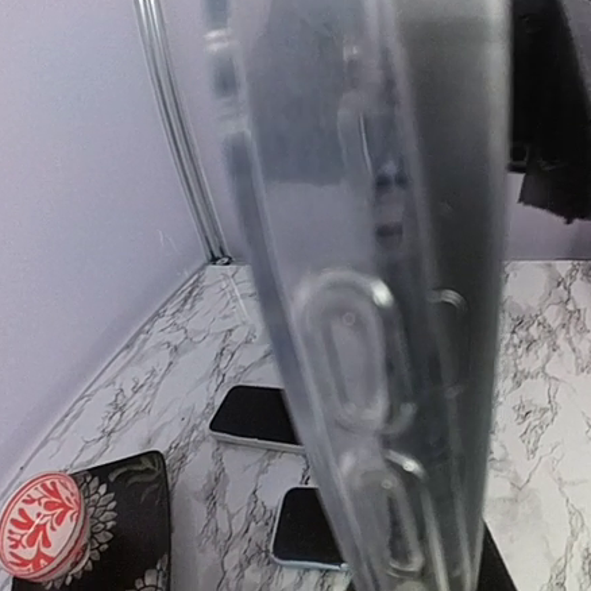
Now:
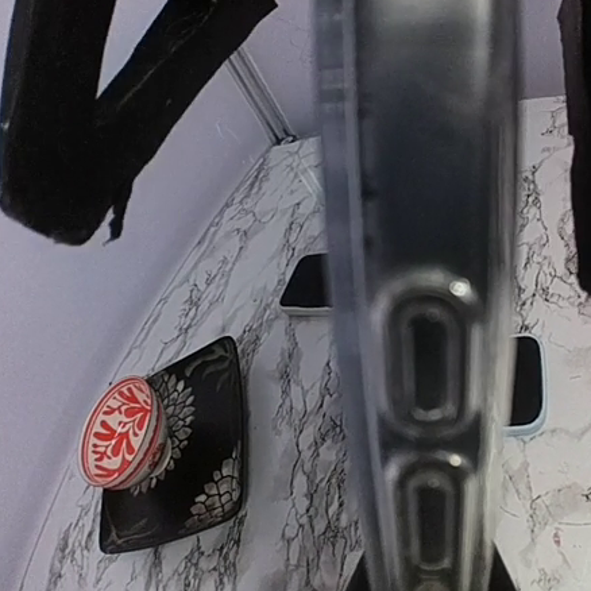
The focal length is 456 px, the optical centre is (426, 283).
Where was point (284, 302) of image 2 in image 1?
[213, 427]
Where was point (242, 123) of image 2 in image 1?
[183, 235]
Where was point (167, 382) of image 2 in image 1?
[89, 483]
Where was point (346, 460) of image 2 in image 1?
[271, 583]
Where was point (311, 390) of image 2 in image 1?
[236, 515]
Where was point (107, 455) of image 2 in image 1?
[22, 544]
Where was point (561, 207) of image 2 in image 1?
hidden
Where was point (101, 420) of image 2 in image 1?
[20, 508]
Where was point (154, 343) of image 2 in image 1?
[74, 439]
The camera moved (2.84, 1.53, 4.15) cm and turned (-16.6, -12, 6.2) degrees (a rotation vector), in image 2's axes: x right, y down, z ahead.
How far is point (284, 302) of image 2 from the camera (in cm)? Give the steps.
Same point in image 1: (213, 427)
Lens distortion: too large to triangulate
Depth ~ 44.5 cm
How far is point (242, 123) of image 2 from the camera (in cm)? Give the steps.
Same point in image 1: (183, 235)
Lens distortion: too large to triangulate
Depth ~ 74.6 cm
